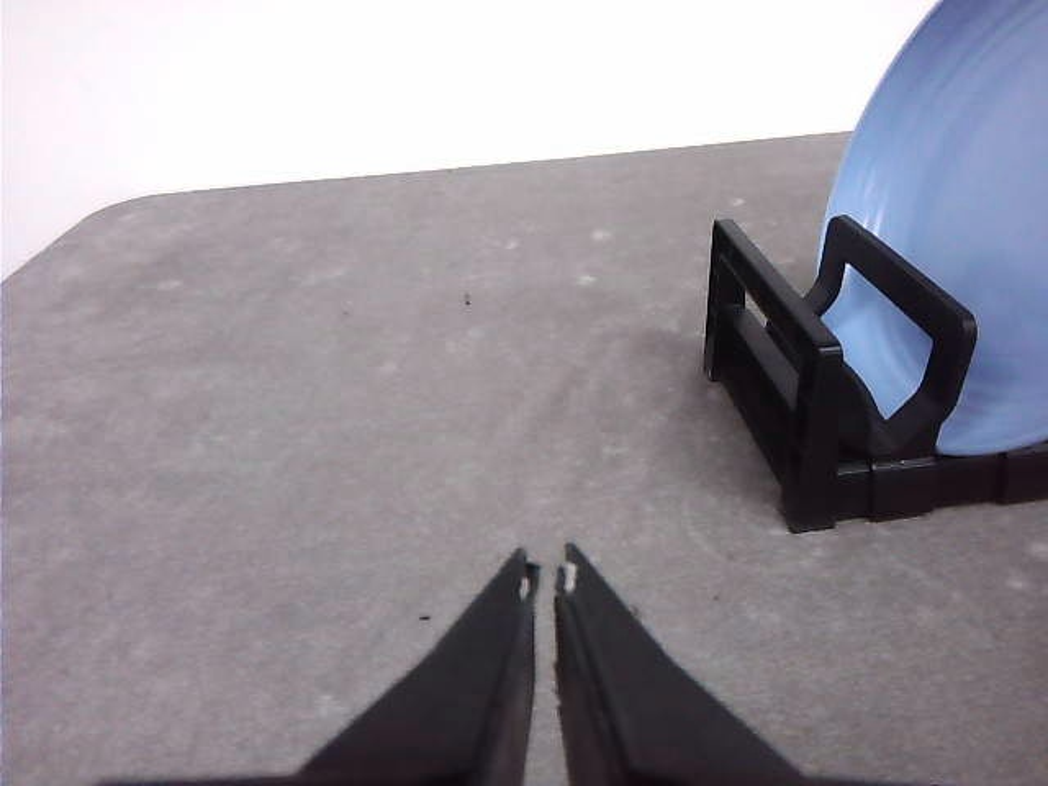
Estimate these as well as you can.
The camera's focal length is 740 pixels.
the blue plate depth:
34 cm
